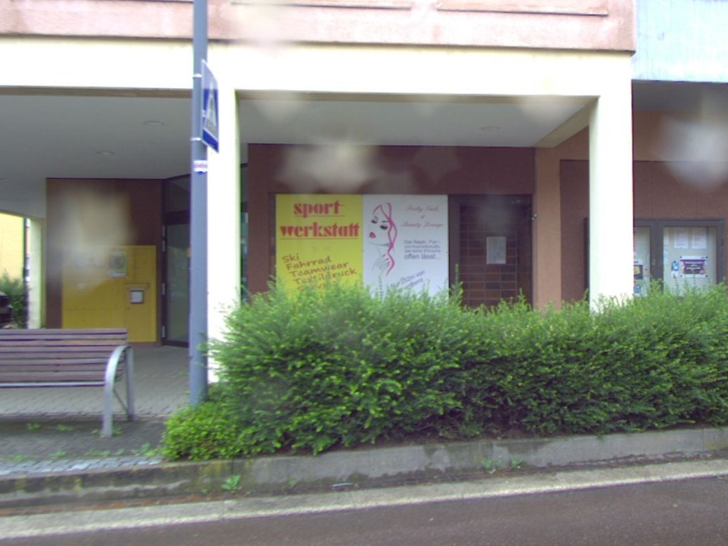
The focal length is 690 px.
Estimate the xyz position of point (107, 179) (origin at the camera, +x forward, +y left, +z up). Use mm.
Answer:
(12755, 4533, 1606)

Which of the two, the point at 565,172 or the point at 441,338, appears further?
the point at 565,172

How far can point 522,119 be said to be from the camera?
8.19 metres

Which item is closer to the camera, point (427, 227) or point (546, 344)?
point (546, 344)

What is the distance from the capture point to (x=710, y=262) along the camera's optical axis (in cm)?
962

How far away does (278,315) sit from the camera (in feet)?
17.2

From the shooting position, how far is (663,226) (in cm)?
936

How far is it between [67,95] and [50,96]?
18cm

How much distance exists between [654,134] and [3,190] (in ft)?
41.7

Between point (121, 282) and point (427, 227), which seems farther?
point (121, 282)

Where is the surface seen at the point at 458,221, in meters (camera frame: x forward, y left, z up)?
(10.53, -1.47, 0.76)

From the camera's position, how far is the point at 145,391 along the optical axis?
311 inches

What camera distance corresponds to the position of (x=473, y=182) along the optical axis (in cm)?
951

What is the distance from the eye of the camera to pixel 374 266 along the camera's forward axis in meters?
9.61

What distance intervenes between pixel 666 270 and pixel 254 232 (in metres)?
5.77

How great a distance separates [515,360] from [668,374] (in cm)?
135

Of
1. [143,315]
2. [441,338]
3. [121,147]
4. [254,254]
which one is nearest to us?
[441,338]

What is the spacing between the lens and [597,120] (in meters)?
7.00

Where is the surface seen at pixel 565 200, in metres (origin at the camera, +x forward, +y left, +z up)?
(9.52, -2.85, 0.98)

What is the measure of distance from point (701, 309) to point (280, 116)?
4.97 metres

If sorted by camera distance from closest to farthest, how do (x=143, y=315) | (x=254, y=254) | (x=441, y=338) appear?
1. (x=441, y=338)
2. (x=254, y=254)
3. (x=143, y=315)

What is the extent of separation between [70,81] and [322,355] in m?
3.83

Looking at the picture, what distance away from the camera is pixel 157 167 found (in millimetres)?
11800
